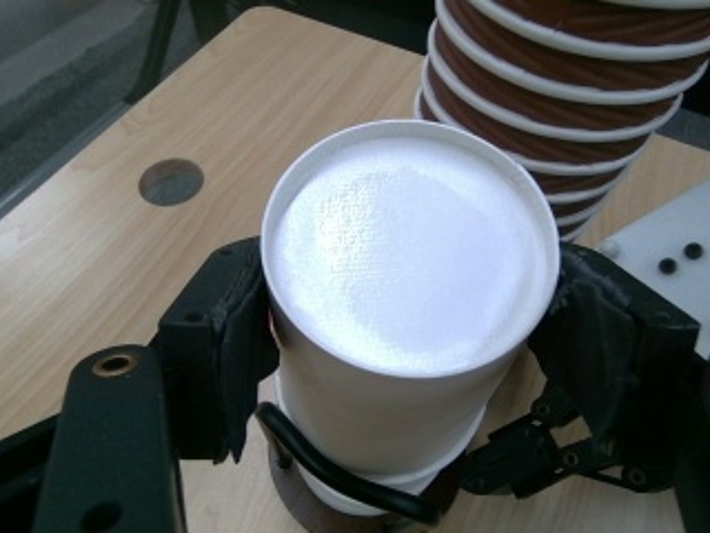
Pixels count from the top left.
[request] closer to camera: the surface at (x=475, y=25) or the surface at (x=440, y=134)?
[reply] The surface at (x=440, y=134)
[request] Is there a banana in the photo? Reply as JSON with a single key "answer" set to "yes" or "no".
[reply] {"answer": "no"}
[request] Kindly provide the distance between the upside-down white paper cup at pixel (x=404, y=289) and the surface at (x=440, y=134). Use meters. Round it.
[reply] 0.04 m
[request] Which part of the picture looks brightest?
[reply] The round white surface between the jaws
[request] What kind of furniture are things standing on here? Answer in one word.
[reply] Table
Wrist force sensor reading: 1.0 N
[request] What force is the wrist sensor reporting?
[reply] 1.0 N
[request] Hey, which is nearer the camera, the surface at (x=78, y=112) or the upside-down white paper cup at pixel (x=404, y=289)?
[reply] The upside-down white paper cup at pixel (x=404, y=289)
